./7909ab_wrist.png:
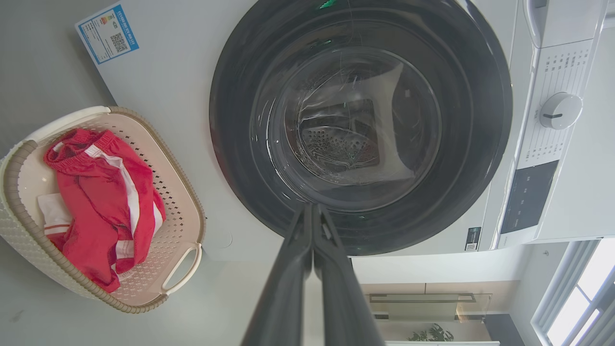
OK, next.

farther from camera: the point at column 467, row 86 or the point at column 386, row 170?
the point at column 386, row 170
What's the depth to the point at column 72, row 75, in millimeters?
363 millimeters
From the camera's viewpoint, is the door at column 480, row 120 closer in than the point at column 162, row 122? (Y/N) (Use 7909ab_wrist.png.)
Y
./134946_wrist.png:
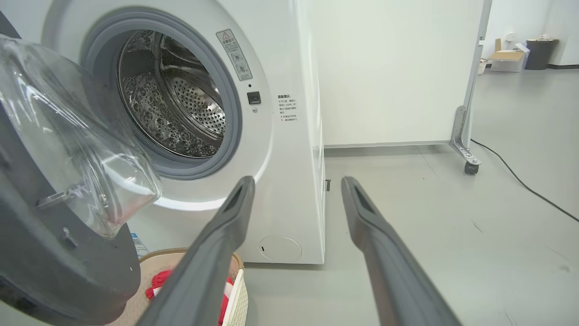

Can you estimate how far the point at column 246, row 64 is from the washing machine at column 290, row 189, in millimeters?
236 millimeters
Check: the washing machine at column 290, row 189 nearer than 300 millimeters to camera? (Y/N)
N
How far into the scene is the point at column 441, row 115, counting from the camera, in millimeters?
885 millimeters
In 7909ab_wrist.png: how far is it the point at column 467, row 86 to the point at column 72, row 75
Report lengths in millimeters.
601 millimeters
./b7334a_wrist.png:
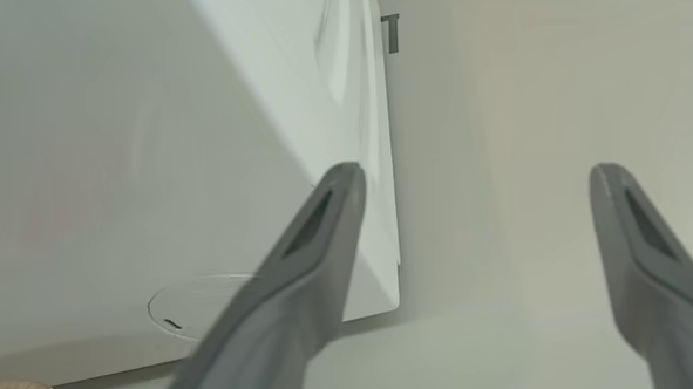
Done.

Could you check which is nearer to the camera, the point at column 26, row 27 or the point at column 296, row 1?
the point at column 26, row 27
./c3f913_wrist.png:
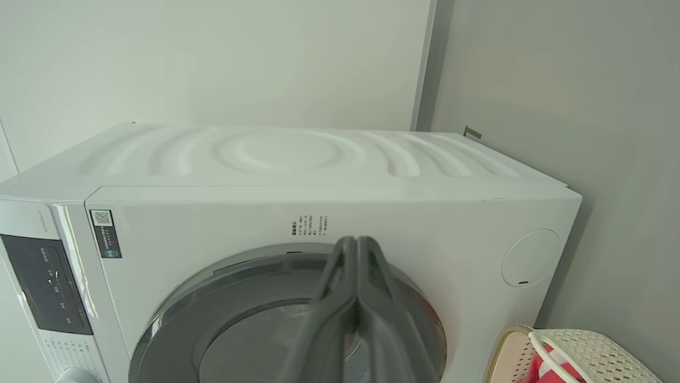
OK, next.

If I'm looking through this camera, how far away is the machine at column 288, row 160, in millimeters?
552 millimeters
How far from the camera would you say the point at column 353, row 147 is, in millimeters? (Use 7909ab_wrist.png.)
434 millimeters
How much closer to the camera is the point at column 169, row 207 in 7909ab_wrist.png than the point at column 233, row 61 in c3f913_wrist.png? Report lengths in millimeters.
473 millimeters
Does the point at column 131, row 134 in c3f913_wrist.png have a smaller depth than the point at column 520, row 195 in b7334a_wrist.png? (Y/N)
N
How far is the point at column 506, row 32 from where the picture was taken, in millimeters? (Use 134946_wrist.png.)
2245 millimeters
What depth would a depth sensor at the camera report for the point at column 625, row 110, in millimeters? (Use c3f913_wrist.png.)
455 millimeters
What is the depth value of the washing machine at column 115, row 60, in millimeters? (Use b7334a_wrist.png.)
265 millimeters
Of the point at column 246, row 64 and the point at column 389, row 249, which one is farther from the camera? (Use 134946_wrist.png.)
the point at column 246, row 64
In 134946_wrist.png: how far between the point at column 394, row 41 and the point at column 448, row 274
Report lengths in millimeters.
750 millimeters
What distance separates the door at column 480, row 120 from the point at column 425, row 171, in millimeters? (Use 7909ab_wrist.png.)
107 millimeters
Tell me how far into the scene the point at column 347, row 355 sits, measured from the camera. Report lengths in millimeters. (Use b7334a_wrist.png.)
472 millimeters
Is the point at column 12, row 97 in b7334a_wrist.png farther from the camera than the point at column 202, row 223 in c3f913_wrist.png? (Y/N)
N
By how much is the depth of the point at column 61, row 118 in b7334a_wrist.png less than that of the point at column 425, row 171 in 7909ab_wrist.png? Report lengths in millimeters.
91 millimeters
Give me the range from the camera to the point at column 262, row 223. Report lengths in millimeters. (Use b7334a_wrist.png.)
356 millimeters
